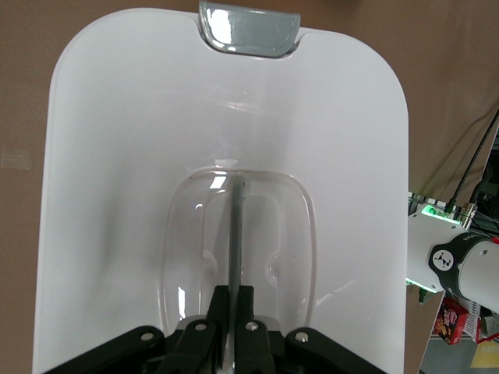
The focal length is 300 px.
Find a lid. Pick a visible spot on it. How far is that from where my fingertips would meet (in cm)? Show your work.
Where the fingertips would meet: pixel (232, 304), depth ≈ 16.4 cm
Lid: pixel (226, 117), depth ≈ 19.0 cm
Ahead = object depth − fingertip depth = 19.0 − 16.4 = 2.6 cm
Right of the fingertips ≈ -0.6 cm
Down from the fingertips ≈ -10.8 cm
Total distance = √(ahead² + right² + down²) = √(2.6² + (-0.6)² + (-10.8)²) = 11.1 cm
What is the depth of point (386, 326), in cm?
20.3
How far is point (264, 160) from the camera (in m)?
0.198
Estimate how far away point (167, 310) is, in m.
0.189
